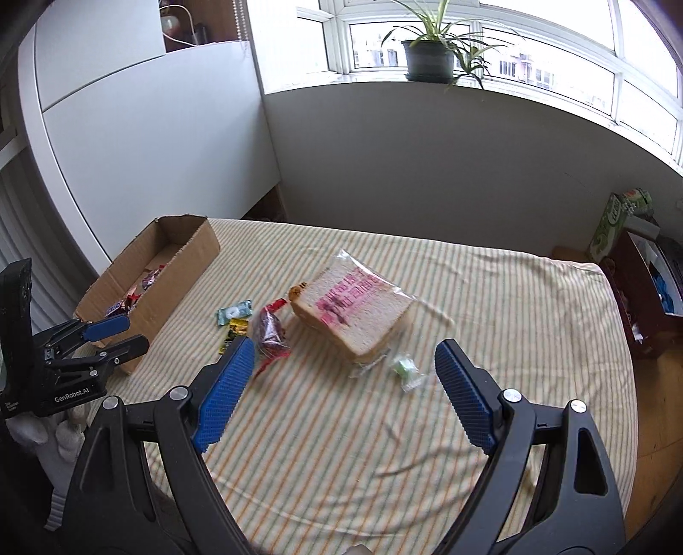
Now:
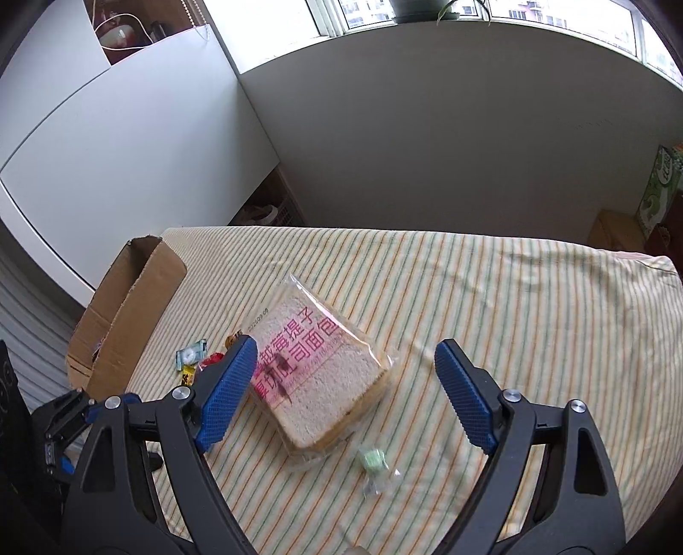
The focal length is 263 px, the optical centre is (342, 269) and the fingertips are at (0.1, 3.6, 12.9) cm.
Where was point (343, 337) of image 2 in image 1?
[381, 287]
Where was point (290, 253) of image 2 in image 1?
[323, 244]
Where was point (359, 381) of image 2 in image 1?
[395, 310]
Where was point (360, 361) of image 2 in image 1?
[394, 299]
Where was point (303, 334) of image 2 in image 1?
[356, 283]
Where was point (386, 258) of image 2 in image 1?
[397, 252]
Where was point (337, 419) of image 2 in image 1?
[384, 333]
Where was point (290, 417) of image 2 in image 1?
[349, 335]
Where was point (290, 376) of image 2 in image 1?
[347, 310]
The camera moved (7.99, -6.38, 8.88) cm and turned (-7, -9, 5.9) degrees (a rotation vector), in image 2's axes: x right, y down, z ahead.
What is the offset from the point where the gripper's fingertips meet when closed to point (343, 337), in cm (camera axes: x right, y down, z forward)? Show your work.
In image 1: (381, 287)
Lens distortion: small
Without the rotation = (381, 287) rotated by (7, 9, -5.9) degrees = (425, 248)
Shift in y = 248 − 337 = -89 px
Pixels from centre = 248 − 269 = -21 px
Depth = (focal length × move down − pixels from centre × move ahead) ÷ shift = (263 × (-6.38) − (-21) × 8.88) ÷ (-89) = (-1677.94 − (-186.48)) ÷ (-89) = -1491.46 ÷ (-89) = 16.8 cm
Right of the camera = (x − centre x) × depth ÷ focal length = (343 − 342) × 16.8 ÷ 263 = 0.1 cm
Down from the camera = (y − centre y) × depth ÷ focal length = (337 − 269) × 16.8 ÷ 263 = 4.3 cm
Offset = (right, down, depth) − fingertips = (0.1, 4.3, 16.8) − (0.1, 3.6, 12.9) = (0.0, 0.7, 3.9) cm
Between the fingers? no
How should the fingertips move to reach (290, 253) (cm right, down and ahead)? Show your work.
In image 1: (323, 244)
Lens distortion: small
Without the rotation = (323, 244) rotated by (7, 9, -5.9) degrees = (360, 211)
Shift in x = 360 − 290 = 70 px
Pixels from centre = 360 − 342 = 18 px
Depth = (focal length × move right − pixels from centre × move ahead) ÷ shift = (263 × 7.99 − 18 × 8.88) ÷ 70 = (2101.37 − 159.84) ÷ 70 = 1941.53 ÷ 70 = 27.7 cm
Right of the camera = (x − centre x) × depth ÷ focal length = (290 − 342) × 27.7 ÷ 263 = -5.5 cm
Down from the camera = (y − centre y) × depth ÷ focal length = (253 − 269) × 27.7 ÷ 263 = -1.7 cm
Offset = (right, down, depth) − fingertips = (-5.5, -1.7, 27.7) − (0.1, 3.6, 12.9) = (-5.6, -5.3, 14.8) cm
Between the fingers? no
